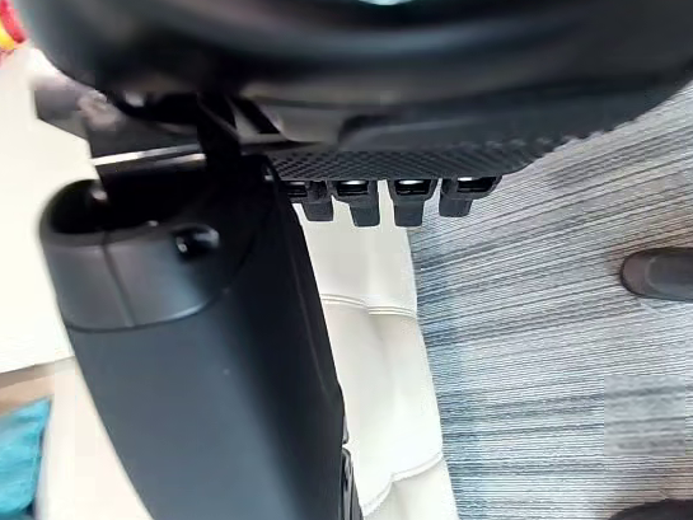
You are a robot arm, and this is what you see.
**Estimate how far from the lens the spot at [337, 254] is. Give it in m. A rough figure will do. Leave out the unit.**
0.38

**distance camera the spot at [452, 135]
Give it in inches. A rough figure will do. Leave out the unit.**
2

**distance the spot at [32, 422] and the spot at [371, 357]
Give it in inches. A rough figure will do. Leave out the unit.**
15

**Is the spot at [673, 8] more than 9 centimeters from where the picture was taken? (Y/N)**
N

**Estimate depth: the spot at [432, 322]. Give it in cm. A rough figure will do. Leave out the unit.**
62

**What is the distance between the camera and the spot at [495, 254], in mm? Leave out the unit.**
581

